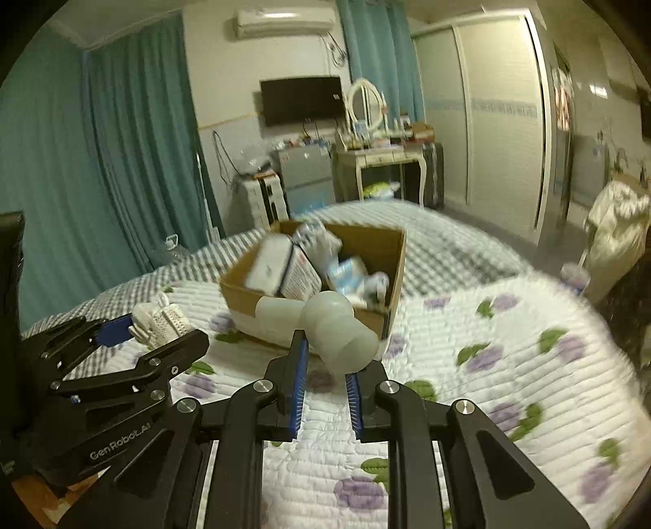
Prompt: Let me know whether the white T-shaped foam tube located at (x=329, y=325) is farther from the camera than 0.5 ft.
Response: No.

Prompt: Estimate depth: the point at (x=248, y=403).
Response: 0.2 ft.

Prompt: Give an estimate of the distance between the point at (x=317, y=160) and the point at (x=178, y=252).
Response: 3.9 ft.

Prompt: How far off is the point at (x=151, y=240) from whoever took this picture?
Response: 5.9 ft.

Prompt: Tell me the distance between the camera and the point at (x=178, y=252).
Response: 4.8 ft.

Prompt: How far from the point at (x=341, y=271) is the white T-shaped foam tube located at (x=329, y=325)?
Response: 0.9 ft.

Prompt: Camera-to-point at (x=139, y=201) range?
Response: 5.3 ft.

